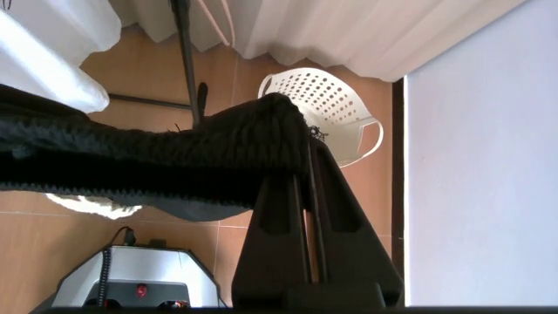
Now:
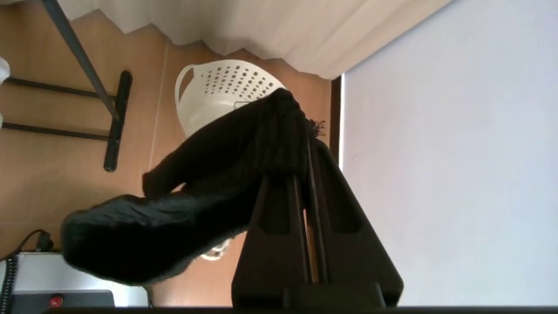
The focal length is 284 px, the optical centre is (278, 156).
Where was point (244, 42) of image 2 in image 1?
[308, 52]
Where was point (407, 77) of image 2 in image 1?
[482, 75]
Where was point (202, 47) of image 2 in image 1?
[269, 59]
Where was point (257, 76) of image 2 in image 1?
[326, 82]
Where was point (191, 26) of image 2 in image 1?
[261, 40]
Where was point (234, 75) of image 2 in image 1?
[303, 82]
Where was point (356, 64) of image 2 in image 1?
[420, 65]
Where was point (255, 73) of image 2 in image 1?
[325, 79]
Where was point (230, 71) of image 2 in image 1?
[300, 79]
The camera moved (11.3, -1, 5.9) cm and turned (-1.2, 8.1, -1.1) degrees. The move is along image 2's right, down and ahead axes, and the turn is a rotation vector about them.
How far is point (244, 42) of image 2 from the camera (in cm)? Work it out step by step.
Match in image 1: (308, 52)
Lens distortion: small
Without the rotation = (308, 52) rotated by (1.2, -8.1, 1.1) degrees = (270, 46)
Shift in x = 270 - 244 = 26 px
Pixels from centre = 270 - 278 = -8 px
Depth = (focal length × move right - pixels from centre × move ahead) / shift = (284 × 11.3 - (-8) × 5.9) / 26 = (3209.2 - (-47.2)) / 26 = 3256.4 / 26 = 125.2 cm
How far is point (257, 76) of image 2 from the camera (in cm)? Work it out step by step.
Match in image 1: (326, 82)
Lens distortion: small
Without the rotation = (326, 82) rotated by (1.2, -8.1, 1.1) degrees = (287, 77)
Shift in x = 287 - 257 = 30 px
Pixels from centre = 287 - 278 = 9 px
Depth = (focal length × move right - pixels from centre × move ahead) / shift = (284 × 11.3 - 9 × 5.9) / 30 = (3209.2 - 53.1) / 30 = 3156.1 / 30 = 105.2 cm
